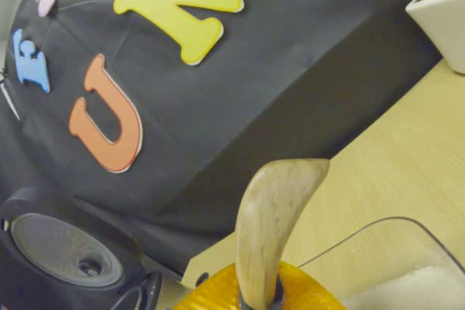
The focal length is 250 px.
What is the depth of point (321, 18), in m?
0.389
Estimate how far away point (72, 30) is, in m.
0.470
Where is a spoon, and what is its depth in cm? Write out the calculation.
Location: (271, 214)
Edge pixels: (237, 212), (290, 235)
Apparent size = sqrt((290 - 237)^2 + (235 - 212)^2) = 58 px
Actual size: about 2.2 cm
Distance = focal length * actual size / apparent size = 250 * 2.2 / 58 = 9.5 cm
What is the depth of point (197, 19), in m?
0.426
